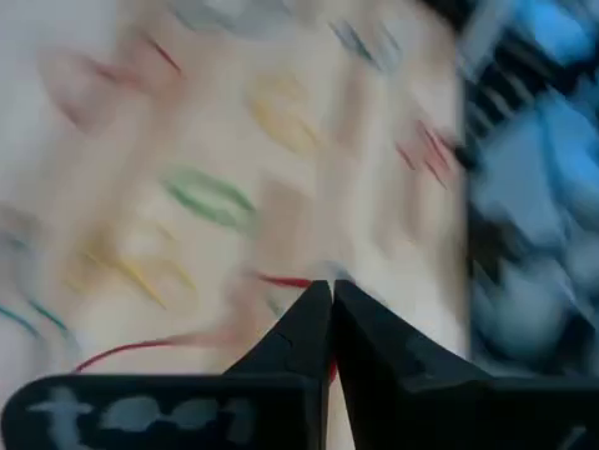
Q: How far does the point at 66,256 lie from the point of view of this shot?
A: Approximately 26.5 centimeters.
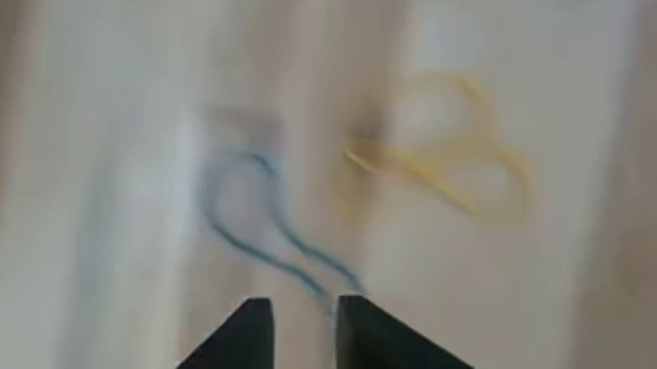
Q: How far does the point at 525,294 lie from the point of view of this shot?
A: Approximately 28.1 centimeters.
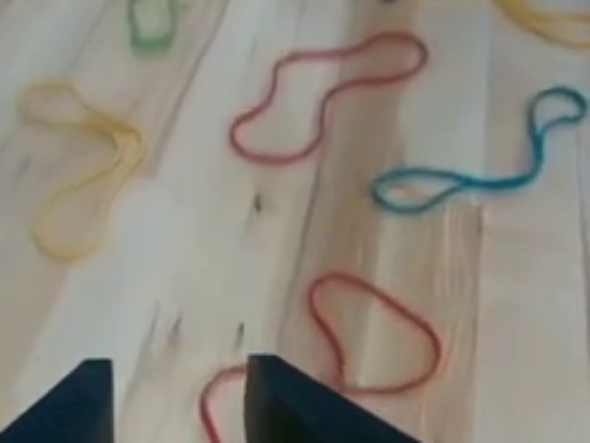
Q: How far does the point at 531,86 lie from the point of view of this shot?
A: Approximately 46.0 centimeters.
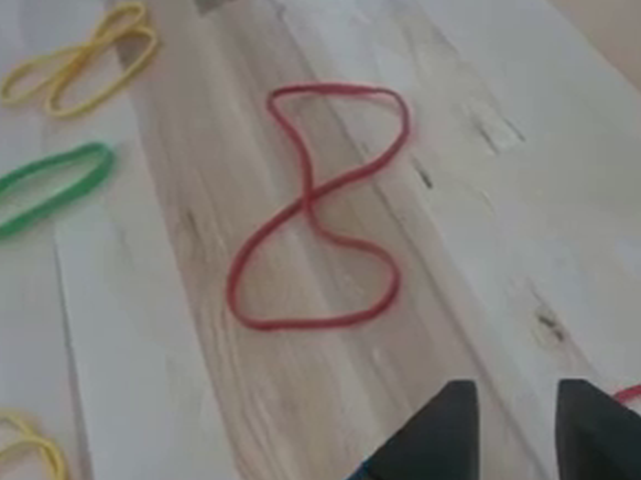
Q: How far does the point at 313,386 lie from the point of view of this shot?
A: Approximately 22.0 centimeters.
